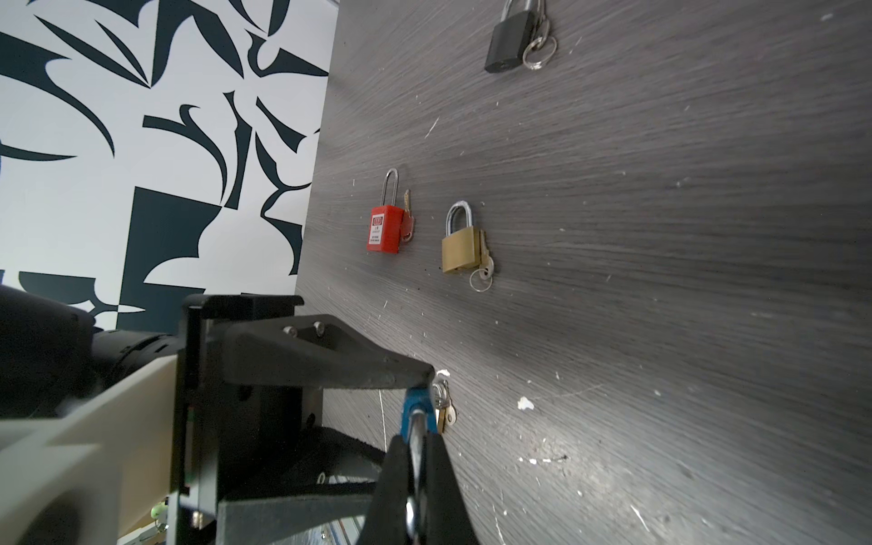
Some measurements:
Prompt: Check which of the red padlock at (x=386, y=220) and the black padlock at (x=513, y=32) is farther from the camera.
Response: The red padlock

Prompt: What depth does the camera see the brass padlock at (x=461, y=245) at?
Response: 23.0 cm

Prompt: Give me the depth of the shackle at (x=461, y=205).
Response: 24.2 cm

